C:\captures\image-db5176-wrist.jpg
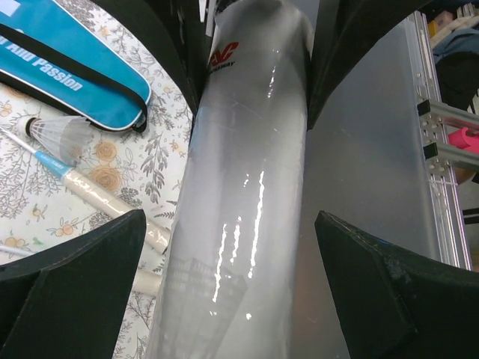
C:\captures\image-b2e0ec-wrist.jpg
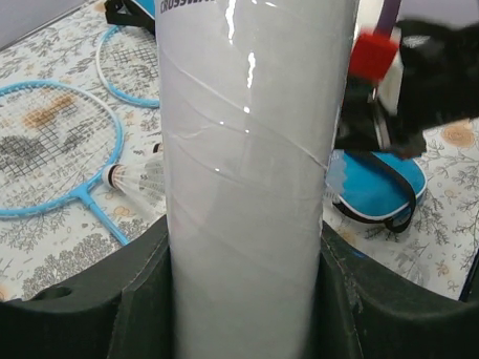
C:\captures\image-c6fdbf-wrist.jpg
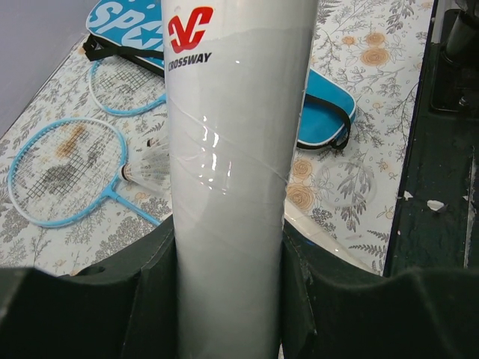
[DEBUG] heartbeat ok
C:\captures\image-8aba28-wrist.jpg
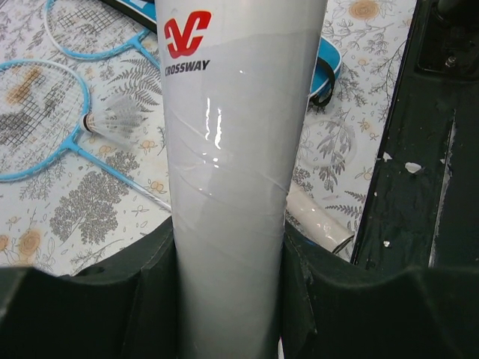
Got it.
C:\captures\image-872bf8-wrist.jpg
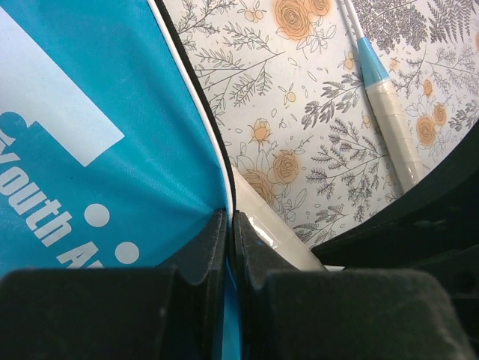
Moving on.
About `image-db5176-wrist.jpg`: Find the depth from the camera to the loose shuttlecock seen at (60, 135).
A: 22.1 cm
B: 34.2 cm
B
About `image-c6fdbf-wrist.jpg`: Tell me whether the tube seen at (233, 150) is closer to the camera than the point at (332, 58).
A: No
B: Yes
B
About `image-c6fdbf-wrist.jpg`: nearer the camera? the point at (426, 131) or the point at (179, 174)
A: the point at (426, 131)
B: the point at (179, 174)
B
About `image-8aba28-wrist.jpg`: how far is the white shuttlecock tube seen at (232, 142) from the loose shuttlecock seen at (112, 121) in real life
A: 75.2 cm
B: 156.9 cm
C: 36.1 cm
C
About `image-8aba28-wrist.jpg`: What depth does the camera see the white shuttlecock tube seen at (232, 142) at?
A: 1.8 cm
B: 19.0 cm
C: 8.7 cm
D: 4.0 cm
C
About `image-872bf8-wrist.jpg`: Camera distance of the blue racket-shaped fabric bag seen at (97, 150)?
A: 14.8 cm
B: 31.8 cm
A
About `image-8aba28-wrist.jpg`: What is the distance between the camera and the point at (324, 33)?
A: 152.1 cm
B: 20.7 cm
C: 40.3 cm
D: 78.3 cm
C
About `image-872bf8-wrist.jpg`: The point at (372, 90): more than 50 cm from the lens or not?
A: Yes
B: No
B
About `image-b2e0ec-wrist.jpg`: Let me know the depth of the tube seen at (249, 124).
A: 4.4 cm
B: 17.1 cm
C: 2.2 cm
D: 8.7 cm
D
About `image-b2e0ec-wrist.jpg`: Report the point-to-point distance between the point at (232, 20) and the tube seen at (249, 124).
2.2 cm
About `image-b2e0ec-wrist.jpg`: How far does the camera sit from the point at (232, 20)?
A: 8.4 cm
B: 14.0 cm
A
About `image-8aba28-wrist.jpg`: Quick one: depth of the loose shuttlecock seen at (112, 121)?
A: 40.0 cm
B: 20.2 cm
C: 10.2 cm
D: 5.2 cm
A
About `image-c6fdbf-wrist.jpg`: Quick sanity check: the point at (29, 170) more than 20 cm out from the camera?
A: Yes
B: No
A
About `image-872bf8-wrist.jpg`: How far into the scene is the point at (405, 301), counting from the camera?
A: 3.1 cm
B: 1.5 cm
A
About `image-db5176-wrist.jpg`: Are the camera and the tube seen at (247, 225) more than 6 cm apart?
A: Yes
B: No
A
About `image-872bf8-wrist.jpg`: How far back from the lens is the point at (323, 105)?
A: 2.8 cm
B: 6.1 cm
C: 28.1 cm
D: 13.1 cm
C
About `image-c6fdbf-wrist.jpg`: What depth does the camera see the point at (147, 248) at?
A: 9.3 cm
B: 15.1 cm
A
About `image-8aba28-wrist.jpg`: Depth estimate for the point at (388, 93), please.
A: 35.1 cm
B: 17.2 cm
A
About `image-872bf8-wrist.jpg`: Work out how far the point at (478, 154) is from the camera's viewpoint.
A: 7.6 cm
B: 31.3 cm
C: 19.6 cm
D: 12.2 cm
D
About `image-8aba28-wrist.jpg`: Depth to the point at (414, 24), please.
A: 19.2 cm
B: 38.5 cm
B
